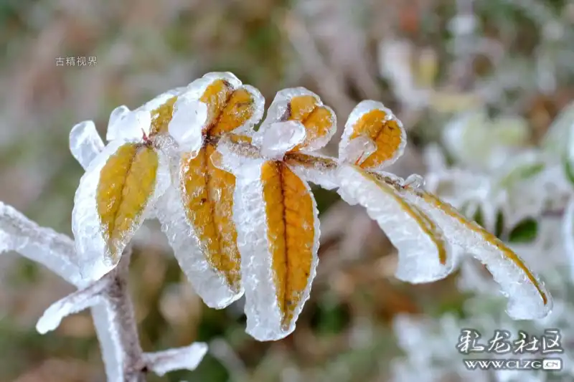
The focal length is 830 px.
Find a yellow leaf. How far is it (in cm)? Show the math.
Location: (288, 234)
Edges: (281, 163), (290, 325)
Apparent size = sqrt((290 - 281)^2 + (325 - 163)^2) = 162 px
Physical size ≈ 3.6 cm
Depth = focal length * physical size / apparent size = 830 * 3.6 / 162 = 18.4 cm
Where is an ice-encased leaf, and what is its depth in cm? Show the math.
Location: (273, 241)
Edges: (262, 158), (281, 337)
Apparent size = sqrt((281 - 262)^2 + (337 - 158)^2) = 180 px
Physical size ≈ 4.0 cm
Depth = focal length * physical size / apparent size = 830 * 4.0 / 180 = 18.4 cm
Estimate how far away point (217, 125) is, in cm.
19.4
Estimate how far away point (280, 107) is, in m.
0.200
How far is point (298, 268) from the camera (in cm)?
18.4
